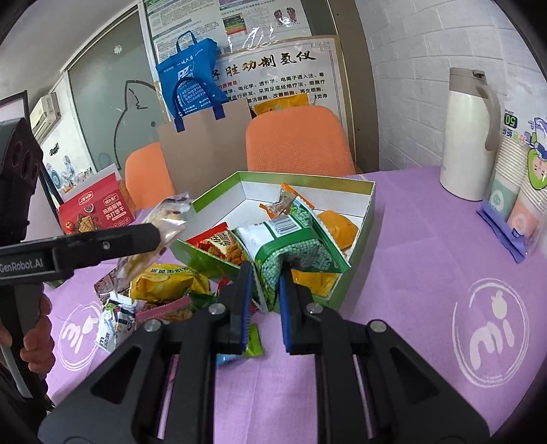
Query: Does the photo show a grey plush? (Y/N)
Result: N
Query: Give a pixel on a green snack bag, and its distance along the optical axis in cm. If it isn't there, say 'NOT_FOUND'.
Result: <291, 249>, 10.7 centimeters
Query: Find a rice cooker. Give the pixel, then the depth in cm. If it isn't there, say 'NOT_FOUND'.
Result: NOT_FOUND
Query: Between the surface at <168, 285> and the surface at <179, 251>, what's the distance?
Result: approx. 7.1 centimeters
